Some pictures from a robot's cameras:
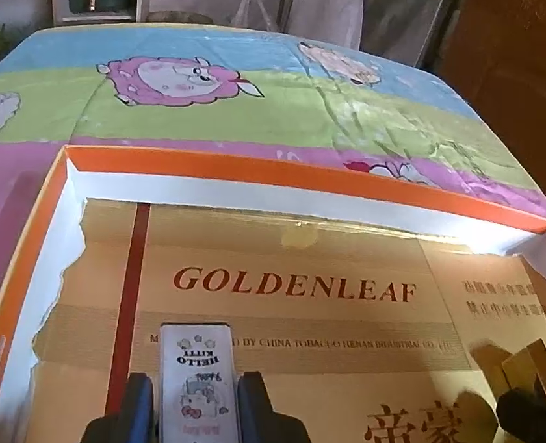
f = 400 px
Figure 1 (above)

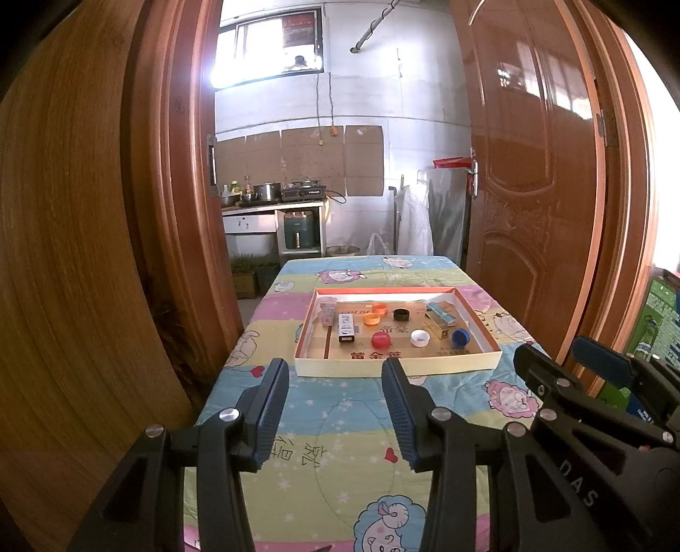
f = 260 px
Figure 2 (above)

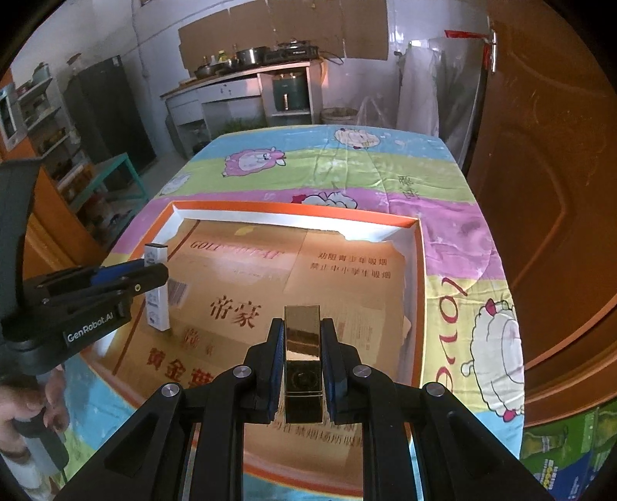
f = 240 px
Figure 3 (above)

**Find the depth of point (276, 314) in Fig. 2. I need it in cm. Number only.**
50.9

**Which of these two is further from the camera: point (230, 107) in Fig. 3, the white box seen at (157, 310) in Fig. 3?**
point (230, 107) in Fig. 3

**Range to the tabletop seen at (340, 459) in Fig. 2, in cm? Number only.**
23.1

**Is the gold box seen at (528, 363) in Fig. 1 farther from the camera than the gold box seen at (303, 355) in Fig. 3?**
yes

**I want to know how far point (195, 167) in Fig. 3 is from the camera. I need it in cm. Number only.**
41.1

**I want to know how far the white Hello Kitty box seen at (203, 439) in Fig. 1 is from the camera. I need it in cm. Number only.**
9.9

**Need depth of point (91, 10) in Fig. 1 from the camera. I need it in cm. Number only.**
128.7

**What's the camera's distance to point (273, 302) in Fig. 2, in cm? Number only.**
55.8

